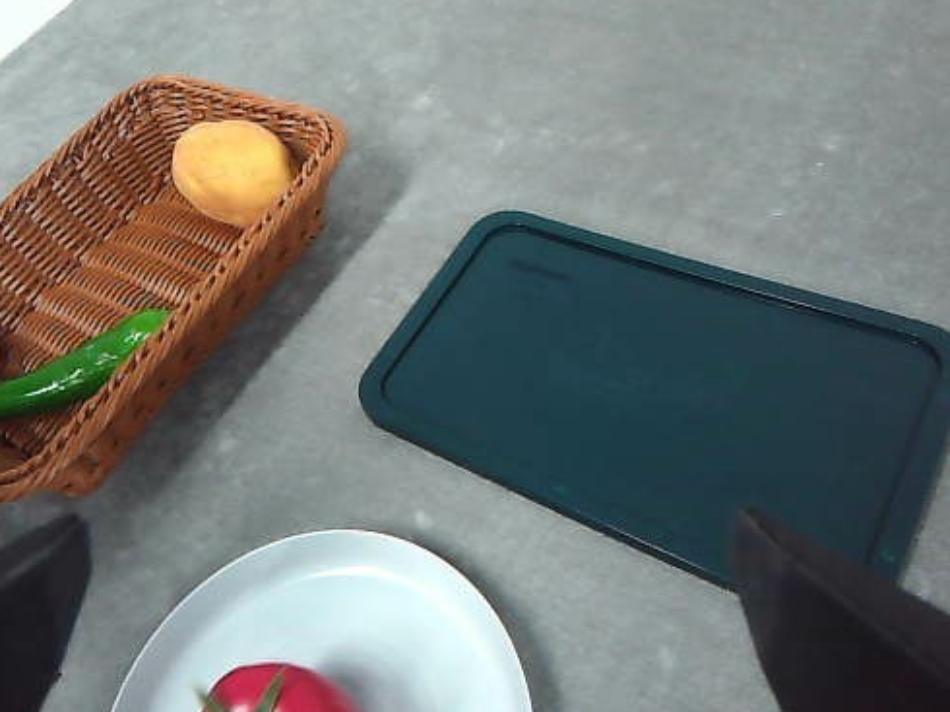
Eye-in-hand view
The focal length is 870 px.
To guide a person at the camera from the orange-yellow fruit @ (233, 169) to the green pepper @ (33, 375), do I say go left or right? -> left
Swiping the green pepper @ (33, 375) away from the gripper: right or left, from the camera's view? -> left
